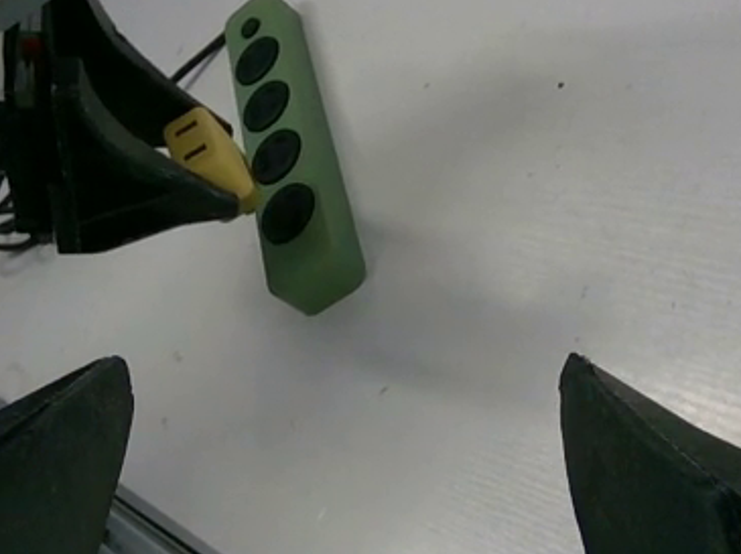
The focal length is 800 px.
Question: To bring the plug within the gripper's grasp, should the gripper travel toward the camera image's left side?
Answer: Yes

Question: Which of the gripper's sides, left or right, faces the plug from the wrist camera's view?
Answer: Left

Question: Using top-left origin pixel coordinates, which of the strip or the plug has the minimum vertical coordinate?
Answer: The plug

Question: Plotting raw top-origin pixel (x, y) centers on a standard y-up chart, which point sits nearer the chart's bottom, the strip or the plug?
Answer: The plug

